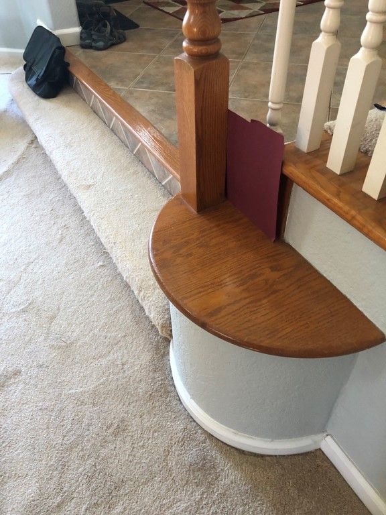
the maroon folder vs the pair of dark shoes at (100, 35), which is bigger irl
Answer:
Looks like the maroon folder.
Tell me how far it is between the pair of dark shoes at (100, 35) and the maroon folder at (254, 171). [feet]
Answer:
Best guess: 6.4ft.
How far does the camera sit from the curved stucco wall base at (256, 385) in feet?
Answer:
5.0ft, roughly.
